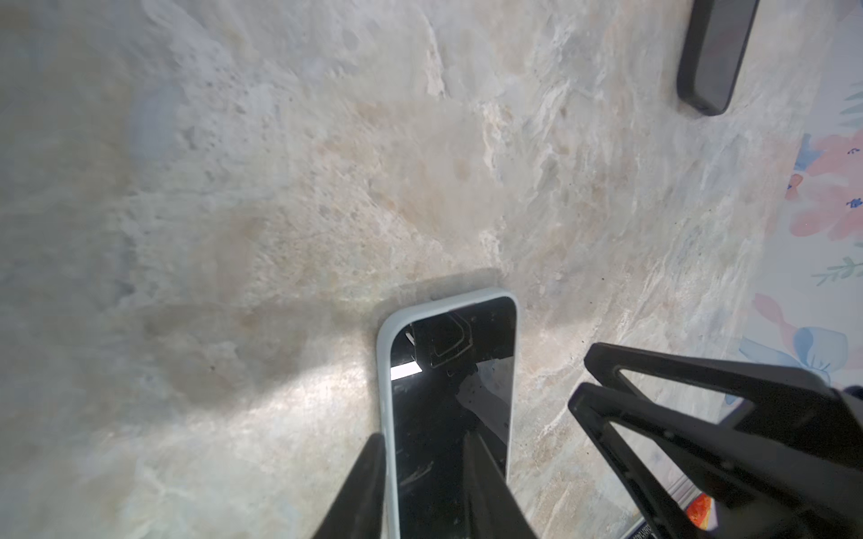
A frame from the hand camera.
Would you say the phone seen at [447, 346] is less than 26 millimetres from the gripper's fingertips?
(A) No
(B) Yes
(A) No
